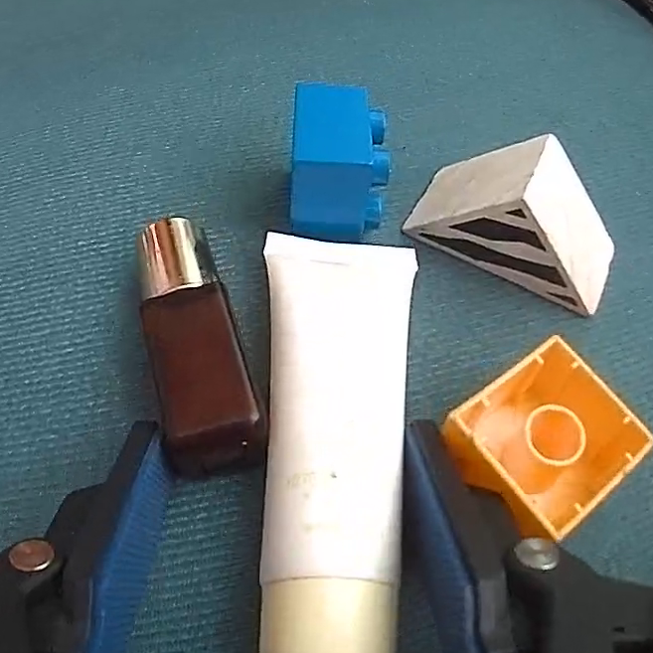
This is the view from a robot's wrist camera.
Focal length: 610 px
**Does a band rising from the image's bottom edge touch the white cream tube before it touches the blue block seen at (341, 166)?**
yes

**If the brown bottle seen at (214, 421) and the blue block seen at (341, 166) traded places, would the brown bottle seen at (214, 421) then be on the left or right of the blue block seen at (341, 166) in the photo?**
right

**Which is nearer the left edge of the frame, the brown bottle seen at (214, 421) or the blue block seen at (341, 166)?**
the brown bottle

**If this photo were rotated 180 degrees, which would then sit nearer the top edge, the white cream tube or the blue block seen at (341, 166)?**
the white cream tube

